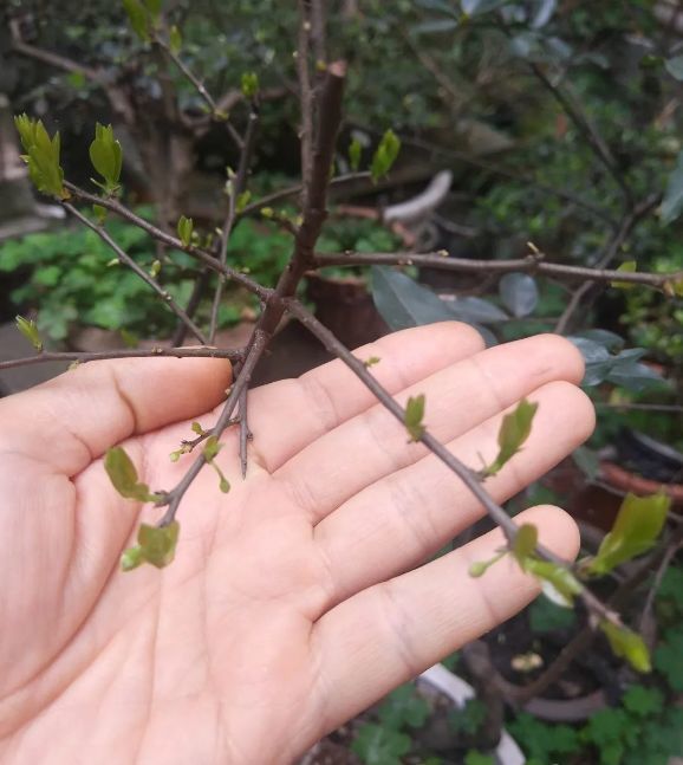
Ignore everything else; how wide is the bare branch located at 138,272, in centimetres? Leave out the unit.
0.2
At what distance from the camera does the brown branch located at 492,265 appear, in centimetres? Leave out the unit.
24.6
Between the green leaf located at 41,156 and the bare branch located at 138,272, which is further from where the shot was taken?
bare branch
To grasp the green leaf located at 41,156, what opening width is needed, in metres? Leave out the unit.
0.008
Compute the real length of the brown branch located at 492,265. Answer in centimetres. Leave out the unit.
8.7
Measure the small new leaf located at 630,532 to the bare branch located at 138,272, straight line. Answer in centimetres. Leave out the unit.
15.3
